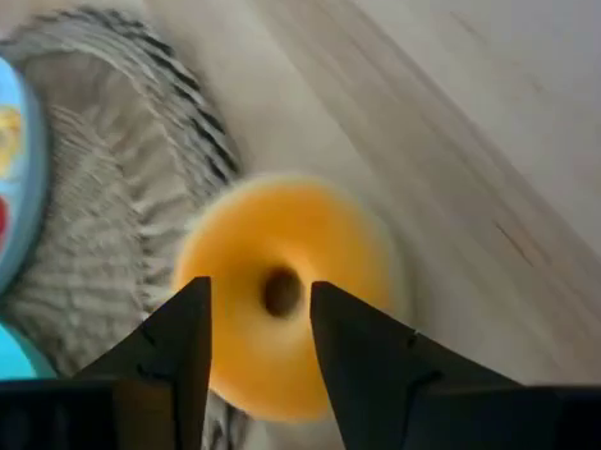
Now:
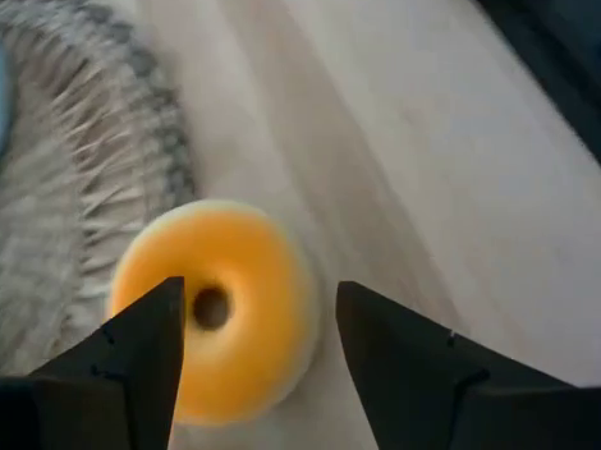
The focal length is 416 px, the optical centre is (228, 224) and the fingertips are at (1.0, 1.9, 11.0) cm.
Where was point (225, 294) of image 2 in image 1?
[291, 274]
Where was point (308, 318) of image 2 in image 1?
[392, 283]
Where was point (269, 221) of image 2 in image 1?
[324, 188]
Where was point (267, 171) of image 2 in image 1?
[313, 130]
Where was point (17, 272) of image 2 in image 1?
[87, 292]
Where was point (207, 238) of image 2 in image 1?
[260, 216]
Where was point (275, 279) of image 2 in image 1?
[344, 245]
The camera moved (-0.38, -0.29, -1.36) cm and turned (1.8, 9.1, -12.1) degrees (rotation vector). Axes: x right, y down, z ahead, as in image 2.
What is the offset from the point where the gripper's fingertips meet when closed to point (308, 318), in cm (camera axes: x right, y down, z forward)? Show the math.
Same point in image 1: (392, 283)
Lens distortion: small
With the camera's turn undone = (392, 283) rotated by (-1.8, -9.1, 12.1) degrees = (304, 318)
Parallax in x = 304 - 308 = -4 px, too small to triangulate
Estimated depth ≈ 15.4 cm
Right of the camera = (x - centre x) · depth / focal length = (308 - 228) · 15.4 / 416 = 3.0 cm
Down from the camera = (y - centre y) · depth / focal length = (318 - 224) · 15.4 / 416 = 3.5 cm
From the fingertips = (right, down, depth) - fingertips = (3.0, 3.5, 15.4) - (1.0, 1.9, 11.0) = (2.0, 1.6, 4.4) cm
Between the fingers? no
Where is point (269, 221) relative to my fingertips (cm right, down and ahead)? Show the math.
Same point in image 1: (324, 188)
Lens distortion: small
With the camera's turn undone = (324, 188) rotated by (-1.8, -9.1, 12.1) degrees = (261, 215)
Parallax in x = 261 - 269 = -8 px, too small to triangulate
Estimated depth ≈ 16.3 cm
Right of the camera = (x - centre x) · depth / focal length = (269 - 228) · 16.3 / 416 = 1.6 cm
Down from the camera = (y - centre y) · depth / focal length = (221 - 224) · 16.3 / 416 = -0.1 cm
From the fingertips = (right, down, depth) - fingertips = (1.6, -0.1, 16.3) - (1.0, 1.9, 11.0) = (0.6, -2.0, 5.3) cm
Between the fingers? no
